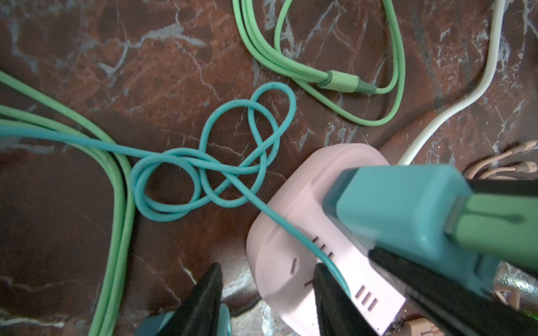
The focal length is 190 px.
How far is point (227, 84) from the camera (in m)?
0.11
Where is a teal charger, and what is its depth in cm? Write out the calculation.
Pixel: (389, 205)
Edge pixels: (403, 257), (436, 165)
Apparent span = √((436 - 403)² + (257 - 165)²) = 98 px
Actual span ≈ 2.9 cm
Depth = focal length · actual span / apparent span = 190 · 2.9 / 98 = 5.6 cm
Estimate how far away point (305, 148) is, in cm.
12.6
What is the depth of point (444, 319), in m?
0.05
